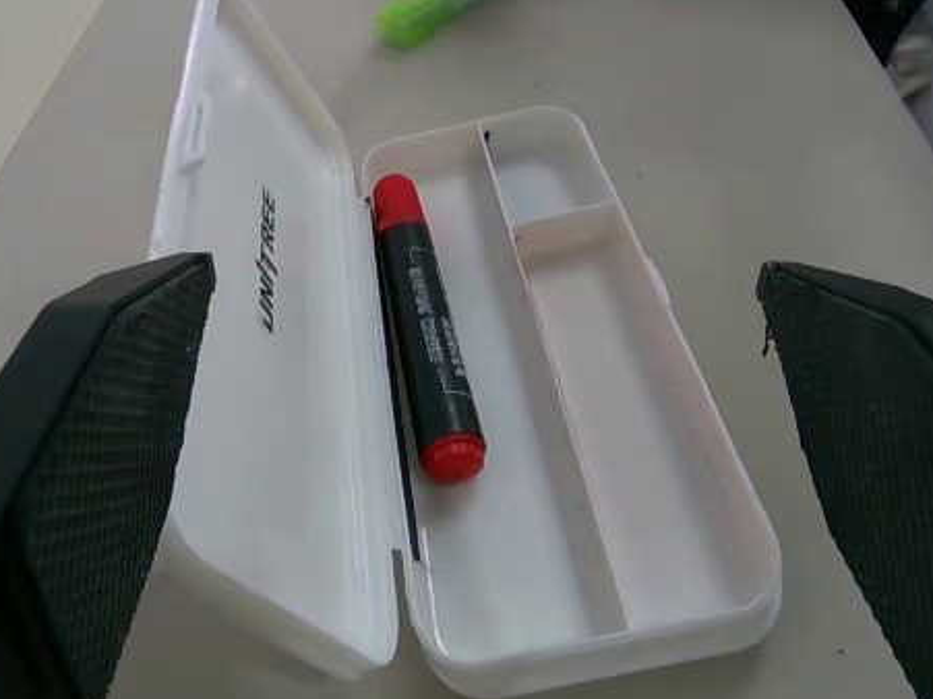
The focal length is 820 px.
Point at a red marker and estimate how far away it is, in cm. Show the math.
Location: (441, 406)
Edges: (393, 336), (451, 322)
Span in pixels = √((451 − 393)² + (336 − 322)²) = 60 px
True span ≈ 1.6 cm
Distance from the camera = focal length × true span / span in pixels = 820 × 1.6 / 60 = 21.9 cm
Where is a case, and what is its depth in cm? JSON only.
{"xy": [611, 549], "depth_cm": 18.9}
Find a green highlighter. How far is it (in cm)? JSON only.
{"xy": [427, 3], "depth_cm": 37.0}
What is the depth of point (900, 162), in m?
0.263
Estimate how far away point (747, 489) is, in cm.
17.9
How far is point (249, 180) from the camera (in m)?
0.199
